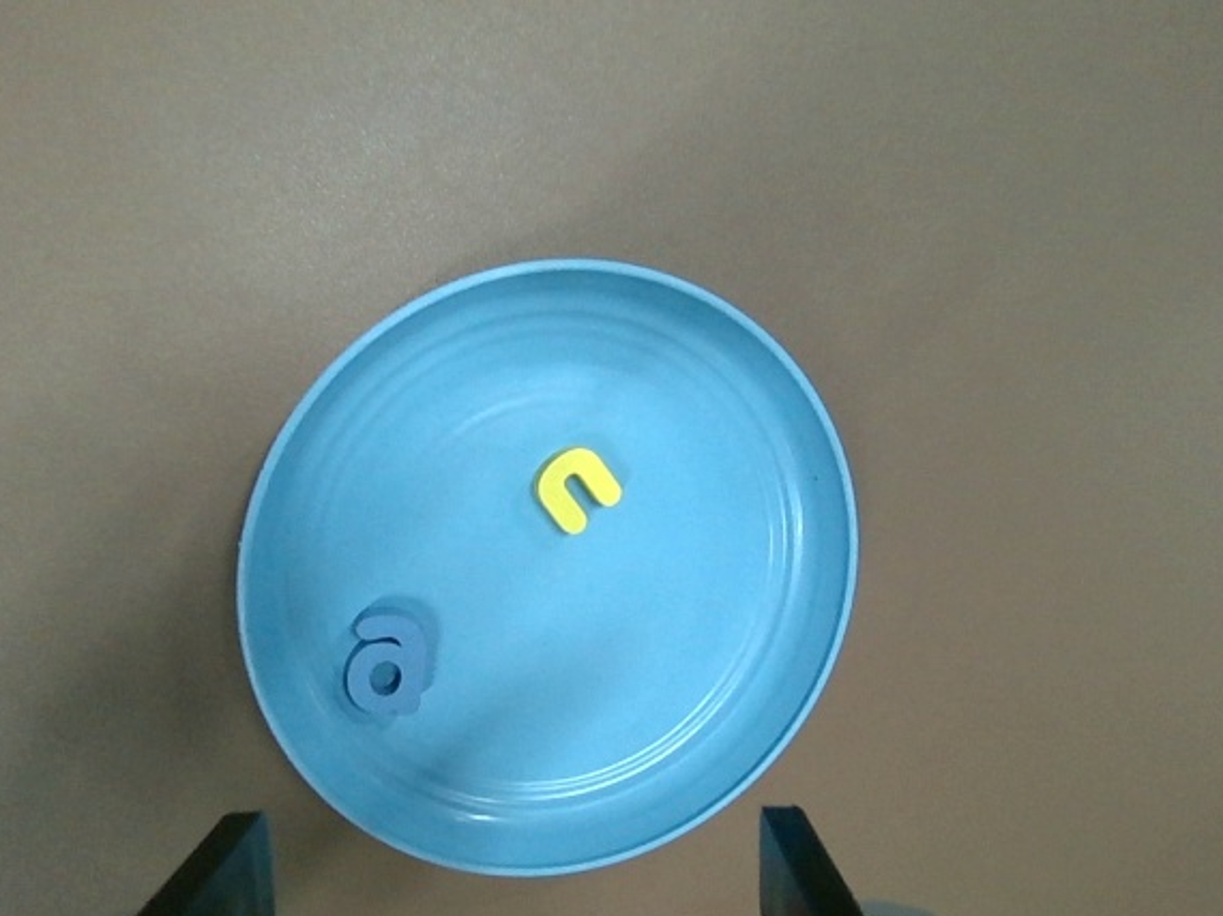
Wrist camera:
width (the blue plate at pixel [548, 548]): 194 millimetres
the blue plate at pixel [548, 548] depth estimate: 271 millimetres
